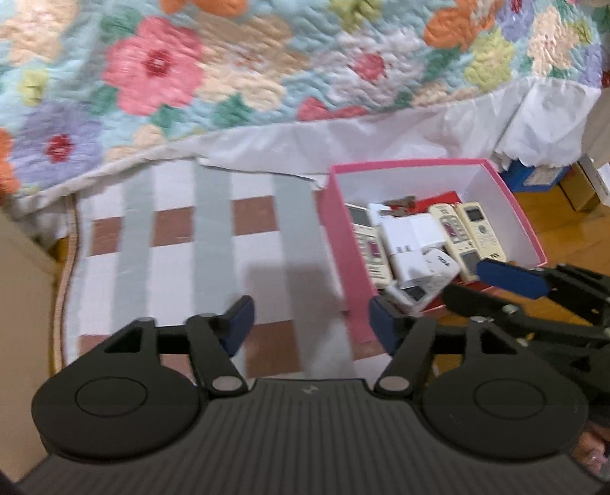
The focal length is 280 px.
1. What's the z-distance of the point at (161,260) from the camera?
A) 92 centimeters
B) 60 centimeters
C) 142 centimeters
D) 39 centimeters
D) 39 centimeters
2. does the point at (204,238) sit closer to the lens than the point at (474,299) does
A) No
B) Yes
A) No
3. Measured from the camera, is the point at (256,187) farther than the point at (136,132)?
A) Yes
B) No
A) Yes
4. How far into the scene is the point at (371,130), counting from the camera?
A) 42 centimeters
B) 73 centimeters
A) 42 centimeters
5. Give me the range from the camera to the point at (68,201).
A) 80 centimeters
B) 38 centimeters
B) 38 centimeters
